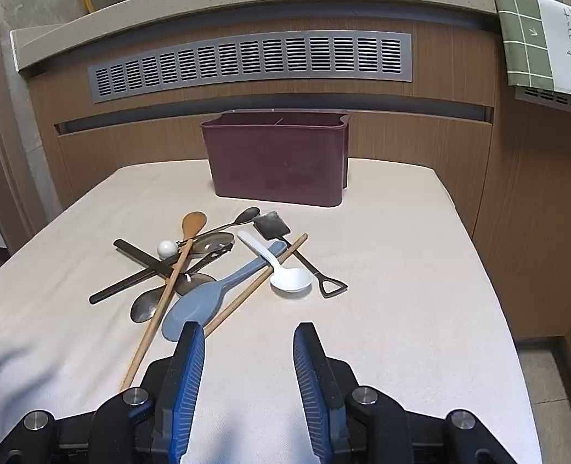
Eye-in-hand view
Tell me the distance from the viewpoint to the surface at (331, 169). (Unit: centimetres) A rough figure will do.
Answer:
Somewhere near 40 cm.
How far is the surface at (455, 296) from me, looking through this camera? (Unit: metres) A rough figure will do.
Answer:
Roughly 0.28 m.
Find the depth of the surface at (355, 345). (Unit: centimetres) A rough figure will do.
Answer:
Close to 24 cm.
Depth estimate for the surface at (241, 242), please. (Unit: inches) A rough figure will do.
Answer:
Its depth is about 14 in.
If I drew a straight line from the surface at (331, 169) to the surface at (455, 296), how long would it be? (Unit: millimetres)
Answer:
roughly 205 mm
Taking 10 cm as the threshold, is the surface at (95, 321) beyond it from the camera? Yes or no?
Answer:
yes
